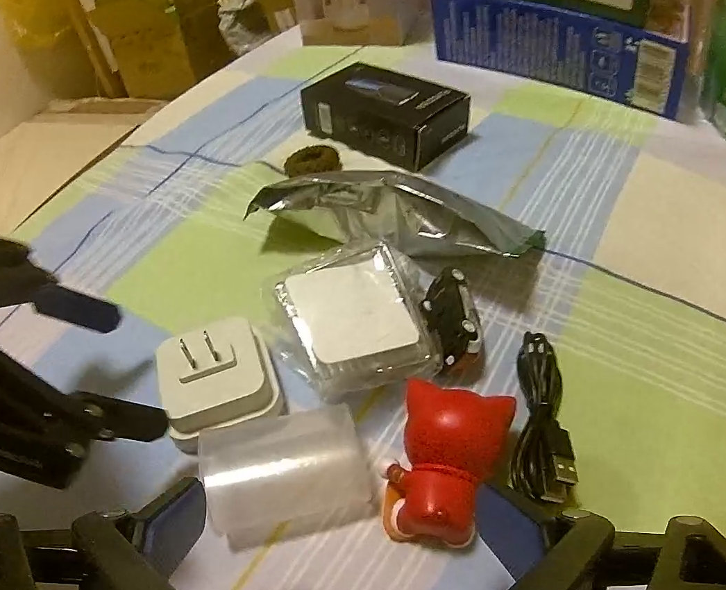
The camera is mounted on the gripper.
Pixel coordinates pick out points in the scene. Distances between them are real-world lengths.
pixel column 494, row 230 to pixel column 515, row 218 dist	0.075 metres
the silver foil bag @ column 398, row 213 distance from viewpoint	0.313 metres
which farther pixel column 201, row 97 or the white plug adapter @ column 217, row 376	pixel column 201, row 97
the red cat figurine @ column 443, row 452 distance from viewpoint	0.208 metres
